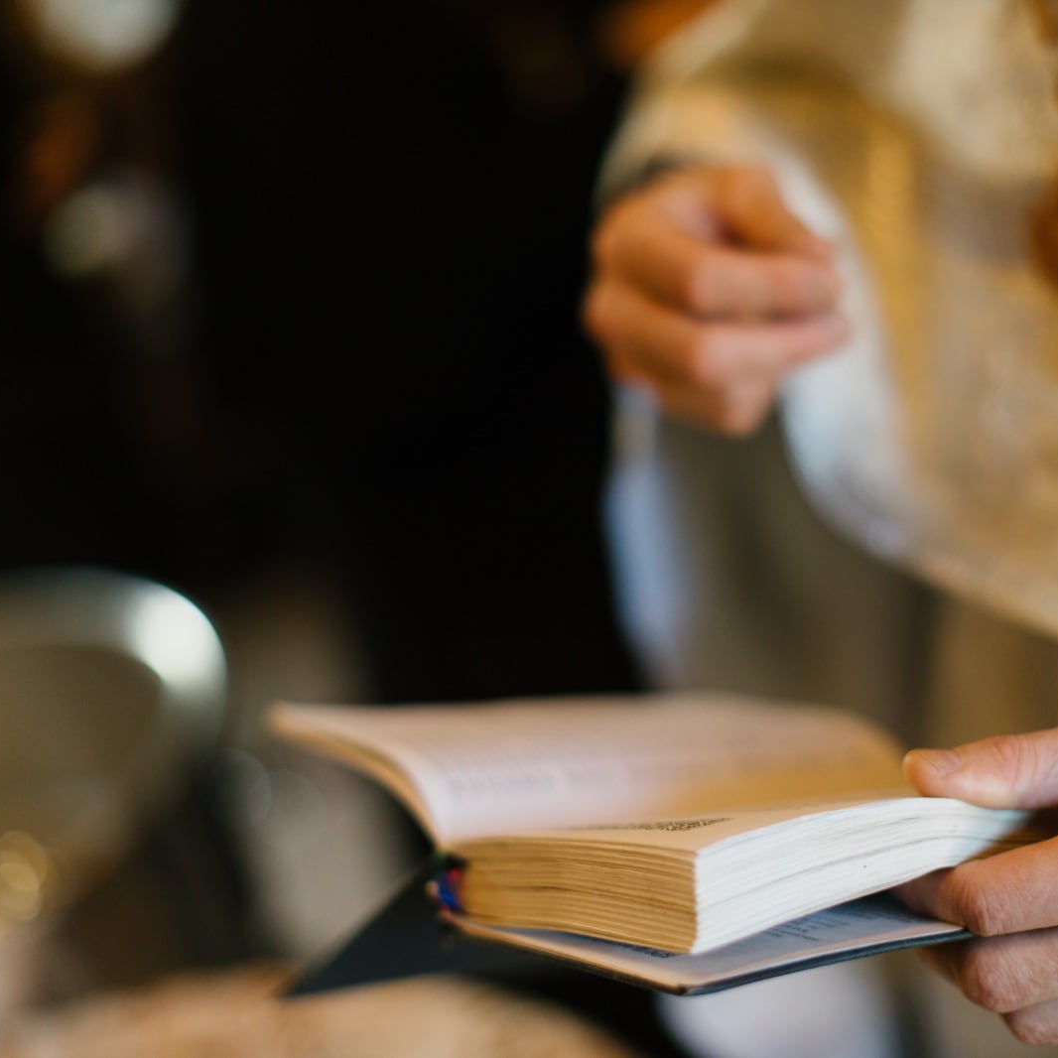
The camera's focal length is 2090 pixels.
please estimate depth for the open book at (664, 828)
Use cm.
54.7 cm.

